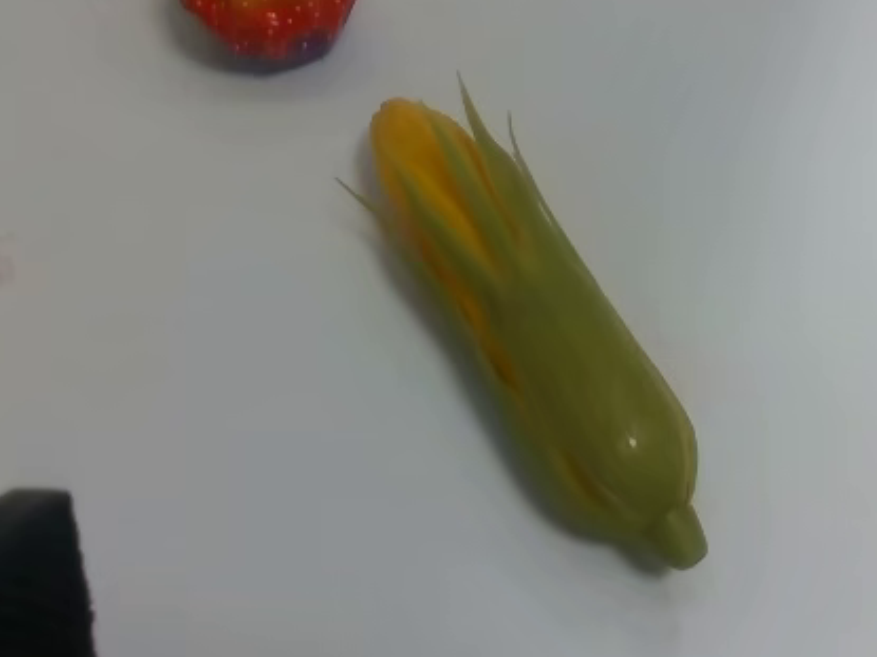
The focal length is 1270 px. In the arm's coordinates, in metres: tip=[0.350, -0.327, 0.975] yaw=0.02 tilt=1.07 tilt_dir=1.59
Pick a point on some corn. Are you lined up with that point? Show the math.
Corn: pixel (603, 432)
Going straight down, the gripper lands: below the picture
Error right in the picture ≈ 0.000 m
Error up in the picture ≈ 0.141 m
Picture right, in the arm's axes = (cos(yaw), sin(yaw)) = (cos(0.02), sin(0.02)) = (1.000, 0.020)
Picture up, in the arm's axes = (-sin(yaw), cos(yaw)) = (-0.020, 1.000)
Move = error right · picture right + error up · picture up = 0.000 · (1.000, 0.020) + 0.141 · (-0.020, 1.000) = (-0.003, 0.141) m
Goal = tip + move = (0.350, -0.327) + (-0.003, 0.141) = (0.347, -0.186) m
Length of the move = √((-0.003)² + 0.141²) = 0.141 m
Lined up (within 0.02 m)? 0.141 ≥ 0.02, so no
